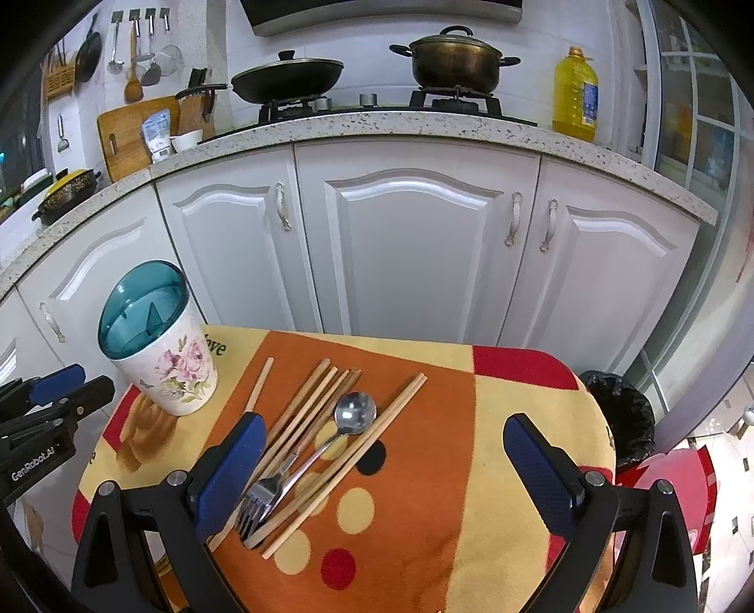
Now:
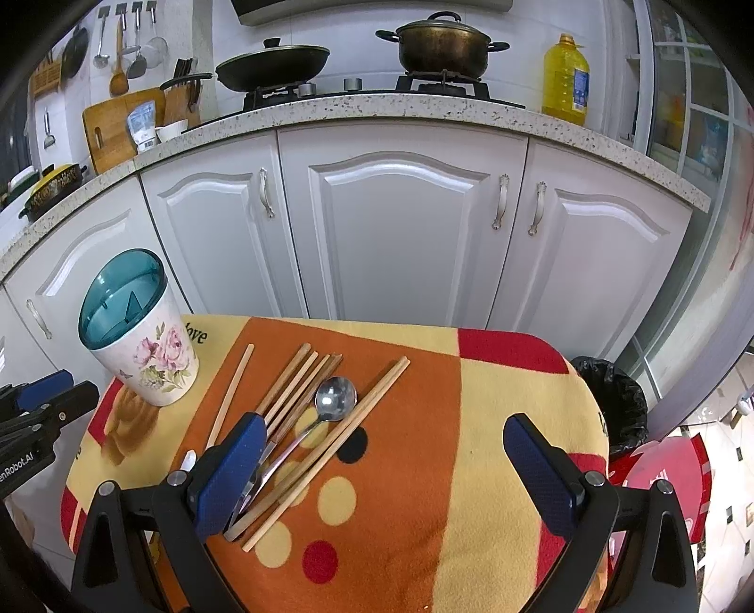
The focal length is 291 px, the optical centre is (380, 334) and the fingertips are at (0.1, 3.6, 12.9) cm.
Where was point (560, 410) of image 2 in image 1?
[570, 424]
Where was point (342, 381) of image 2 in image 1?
[362, 396]
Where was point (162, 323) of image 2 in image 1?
[185, 336]
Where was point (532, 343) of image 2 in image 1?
[544, 360]
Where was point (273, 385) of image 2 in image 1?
[293, 399]
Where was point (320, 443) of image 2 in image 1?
[340, 456]
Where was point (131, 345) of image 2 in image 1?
[153, 357]
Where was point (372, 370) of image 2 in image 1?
[390, 386]
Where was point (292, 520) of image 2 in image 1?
[311, 529]
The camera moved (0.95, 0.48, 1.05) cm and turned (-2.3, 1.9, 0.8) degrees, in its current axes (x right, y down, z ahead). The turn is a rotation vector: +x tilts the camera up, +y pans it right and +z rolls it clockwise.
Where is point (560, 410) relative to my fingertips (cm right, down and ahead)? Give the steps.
Match in image 1: (570, 424)
Lens distortion: too large to triangulate
Depth ≈ 24.8 cm
Right of the camera ≈ 18.3 cm
Down from the camera ≈ 7.7 cm
From the fingertips = (right, down, depth) - fingertips = (18.3, 7.7, 24.8) - (0.1, 3.6, 12.9) = (18.2, 4.1, 11.9) cm
Between the fingers? no
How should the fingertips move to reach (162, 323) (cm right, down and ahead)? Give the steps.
Match in image 1: (185, 336)
Lens distortion: too large to triangulate
Depth ≈ 21.9 cm
Right of the camera ≈ -20.6 cm
Down from the camera ≈ -1.0 cm
From the fingertips = (right, down, depth) - fingertips = (-20.6, -1.0, 21.9) - (0.1, 3.6, 12.9) = (-20.7, -4.6, 9.0) cm
Between the fingers? no
